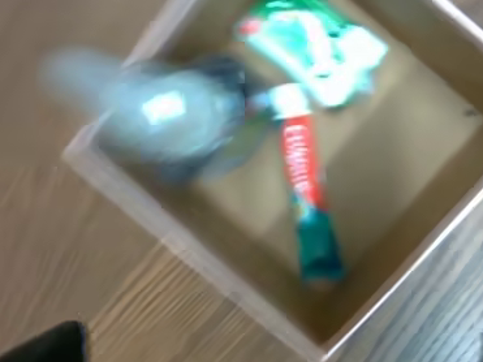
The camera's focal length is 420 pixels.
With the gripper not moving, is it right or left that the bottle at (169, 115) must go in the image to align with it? right
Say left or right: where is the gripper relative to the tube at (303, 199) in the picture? left
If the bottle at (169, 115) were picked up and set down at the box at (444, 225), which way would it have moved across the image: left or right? right
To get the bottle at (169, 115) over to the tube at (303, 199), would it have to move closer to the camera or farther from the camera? farther
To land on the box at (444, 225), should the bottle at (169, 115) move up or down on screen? down
